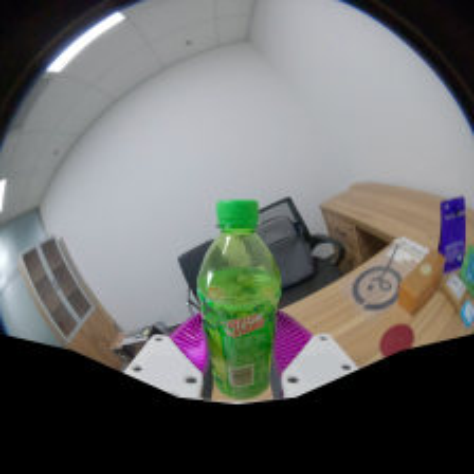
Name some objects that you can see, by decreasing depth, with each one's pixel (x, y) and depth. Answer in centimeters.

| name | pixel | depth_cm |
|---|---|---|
| black bag | [290, 252] | 104.1 |
| black office chair | [324, 269] | 99.5 |
| wooden cabinet | [360, 244] | 81.7 |

